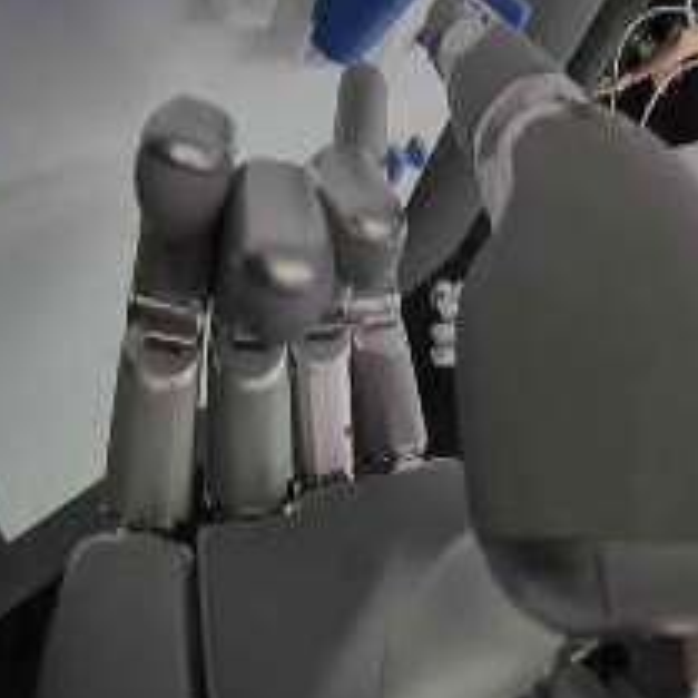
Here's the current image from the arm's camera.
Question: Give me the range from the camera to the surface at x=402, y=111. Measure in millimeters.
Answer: 282 mm

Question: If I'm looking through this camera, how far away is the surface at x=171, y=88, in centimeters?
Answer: 14.8 cm

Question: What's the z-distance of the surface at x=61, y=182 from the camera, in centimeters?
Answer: 13.8 cm

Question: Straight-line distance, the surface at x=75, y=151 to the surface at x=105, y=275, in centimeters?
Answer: 5.9 cm

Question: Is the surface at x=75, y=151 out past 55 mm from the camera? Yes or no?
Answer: yes

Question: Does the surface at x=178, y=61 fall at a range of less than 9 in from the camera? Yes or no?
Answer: yes

